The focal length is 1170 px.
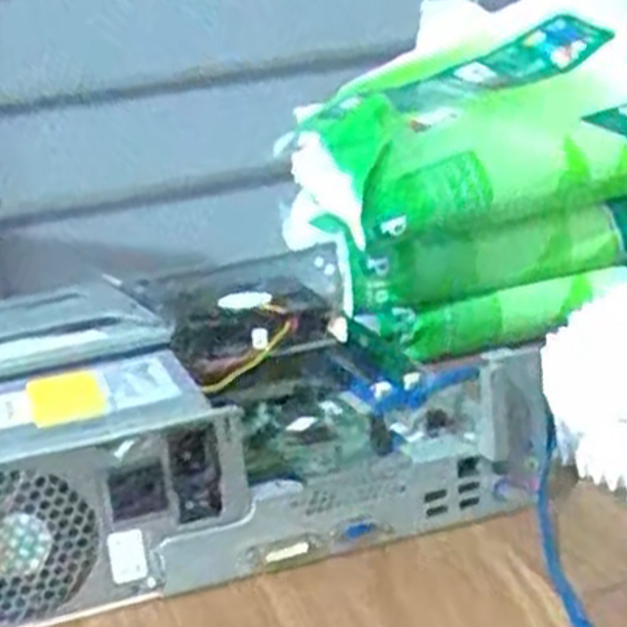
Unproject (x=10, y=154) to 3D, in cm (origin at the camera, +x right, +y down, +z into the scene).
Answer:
(-41.5, -21.6, 161.9)

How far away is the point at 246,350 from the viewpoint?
2.446ft

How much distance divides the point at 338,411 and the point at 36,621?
27.8 cm

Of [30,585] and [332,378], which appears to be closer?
[30,585]

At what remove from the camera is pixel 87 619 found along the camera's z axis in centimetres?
54.8

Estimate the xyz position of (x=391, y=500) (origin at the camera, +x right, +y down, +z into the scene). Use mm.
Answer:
(40, 96, 597)

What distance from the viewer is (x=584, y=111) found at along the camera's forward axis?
34.77 inches

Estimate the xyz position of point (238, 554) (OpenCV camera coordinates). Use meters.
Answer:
(-0.037, 0.118, 0.565)

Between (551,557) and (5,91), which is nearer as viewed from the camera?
(551,557)

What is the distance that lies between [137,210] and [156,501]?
1.05 metres

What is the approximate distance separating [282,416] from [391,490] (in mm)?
181

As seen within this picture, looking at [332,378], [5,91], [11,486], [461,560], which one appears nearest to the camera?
[11,486]

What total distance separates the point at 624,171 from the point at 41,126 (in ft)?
3.23

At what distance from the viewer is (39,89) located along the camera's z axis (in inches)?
62.59

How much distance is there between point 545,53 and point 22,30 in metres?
0.75

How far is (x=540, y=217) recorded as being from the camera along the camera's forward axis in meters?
0.84

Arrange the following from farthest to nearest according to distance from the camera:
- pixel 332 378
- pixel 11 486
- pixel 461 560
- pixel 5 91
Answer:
1. pixel 5 91
2. pixel 332 378
3. pixel 461 560
4. pixel 11 486

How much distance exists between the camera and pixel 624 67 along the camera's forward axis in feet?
3.29

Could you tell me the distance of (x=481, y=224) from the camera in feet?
2.61

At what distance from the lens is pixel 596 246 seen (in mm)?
867

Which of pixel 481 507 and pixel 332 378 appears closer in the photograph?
pixel 481 507

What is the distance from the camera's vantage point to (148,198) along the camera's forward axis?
1.58m

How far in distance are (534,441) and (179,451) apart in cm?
19.3
